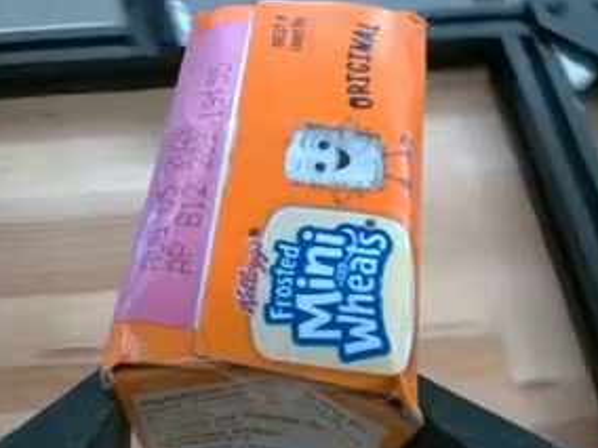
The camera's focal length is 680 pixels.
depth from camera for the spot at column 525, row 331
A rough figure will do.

10 in

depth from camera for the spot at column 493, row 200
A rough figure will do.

11 in

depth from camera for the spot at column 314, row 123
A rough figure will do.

4 in

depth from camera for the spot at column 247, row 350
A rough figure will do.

3 in

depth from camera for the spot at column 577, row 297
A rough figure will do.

10 in

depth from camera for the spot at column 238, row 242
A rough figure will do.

4 in

